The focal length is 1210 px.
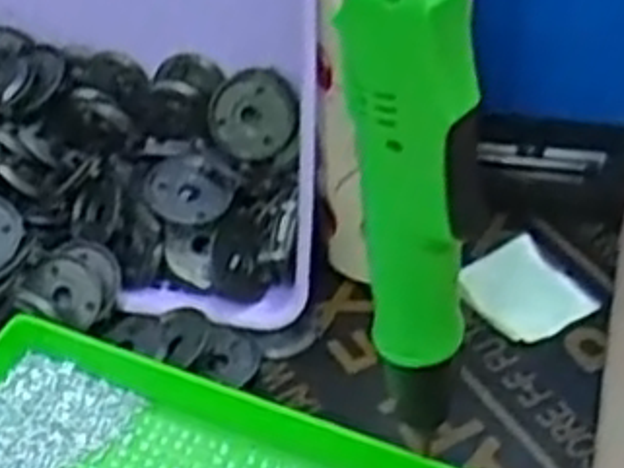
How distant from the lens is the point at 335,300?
62.2 centimetres

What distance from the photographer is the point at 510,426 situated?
0.559 m

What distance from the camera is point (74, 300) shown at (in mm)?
596

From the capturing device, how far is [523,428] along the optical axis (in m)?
0.557

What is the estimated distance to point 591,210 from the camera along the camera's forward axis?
639 millimetres

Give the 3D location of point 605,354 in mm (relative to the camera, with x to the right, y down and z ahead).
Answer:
(142, 58, 580)

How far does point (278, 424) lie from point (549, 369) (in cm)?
14.2

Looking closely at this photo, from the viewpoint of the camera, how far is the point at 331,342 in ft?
1.991

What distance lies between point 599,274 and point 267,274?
0.174 meters

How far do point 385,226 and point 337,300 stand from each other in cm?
21.8

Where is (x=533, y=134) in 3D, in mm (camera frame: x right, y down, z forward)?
(122, -54, 669)

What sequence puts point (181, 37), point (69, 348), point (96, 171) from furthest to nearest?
point (181, 37) → point (96, 171) → point (69, 348)

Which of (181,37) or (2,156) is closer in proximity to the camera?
(2,156)

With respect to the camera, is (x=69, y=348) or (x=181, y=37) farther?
(x=181, y=37)

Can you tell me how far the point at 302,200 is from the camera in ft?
1.940

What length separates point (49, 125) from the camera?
24.89 inches

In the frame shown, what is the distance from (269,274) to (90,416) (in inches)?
4.48

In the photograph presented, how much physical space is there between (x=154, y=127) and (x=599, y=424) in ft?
0.896

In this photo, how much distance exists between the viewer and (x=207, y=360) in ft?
1.951

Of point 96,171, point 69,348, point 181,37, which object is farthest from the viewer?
point 181,37

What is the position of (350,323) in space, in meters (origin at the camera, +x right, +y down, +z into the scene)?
(0.020, 0.045, 0.610)

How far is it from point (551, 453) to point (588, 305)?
0.091m
